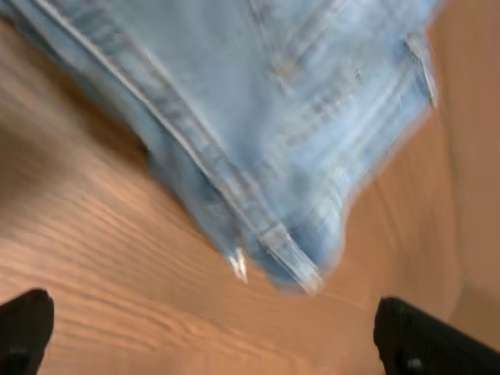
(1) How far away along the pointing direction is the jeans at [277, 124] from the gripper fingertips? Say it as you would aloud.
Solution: seven centimetres
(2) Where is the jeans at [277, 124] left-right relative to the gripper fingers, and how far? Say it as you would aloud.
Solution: right three centimetres
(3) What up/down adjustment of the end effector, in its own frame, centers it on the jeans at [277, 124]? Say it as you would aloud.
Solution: up three centimetres
